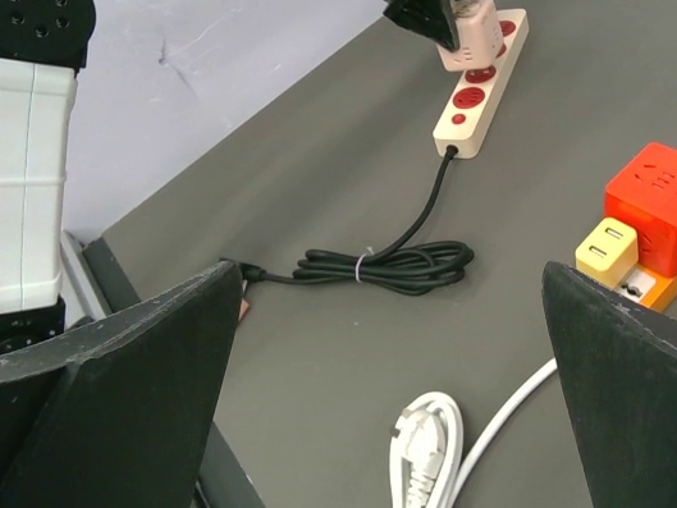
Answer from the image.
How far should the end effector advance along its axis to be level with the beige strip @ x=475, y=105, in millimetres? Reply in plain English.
The forward distance from the fingertips along the gripper's axis to the beige strip @ x=475, y=105 is 358 mm.
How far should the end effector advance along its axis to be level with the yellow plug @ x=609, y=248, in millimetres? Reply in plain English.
The forward distance from the fingertips along the gripper's axis to the yellow plug @ x=609, y=248 is 112 mm.
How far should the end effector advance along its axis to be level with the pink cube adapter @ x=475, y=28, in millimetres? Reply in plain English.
The forward distance from the fingertips along the gripper's axis to the pink cube adapter @ x=475, y=28 is 388 mm.
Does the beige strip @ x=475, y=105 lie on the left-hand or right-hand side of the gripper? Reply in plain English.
To bring the tool in line with the beige strip @ x=475, y=105, nudge it right.
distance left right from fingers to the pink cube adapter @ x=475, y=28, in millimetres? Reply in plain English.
For the fingers to line up with the pink cube adapter @ x=475, y=28, the hand should shift 78 mm right.
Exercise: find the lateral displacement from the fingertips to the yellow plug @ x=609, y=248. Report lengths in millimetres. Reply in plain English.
Lining my fingers up with the yellow plug @ x=609, y=248 takes a sideways move of 142 mm right.
